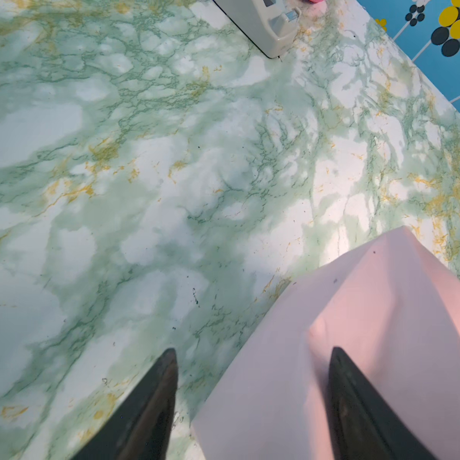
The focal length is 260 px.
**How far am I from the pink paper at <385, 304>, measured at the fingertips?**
About 6.0 centimetres from the pink paper at <385, 304>.

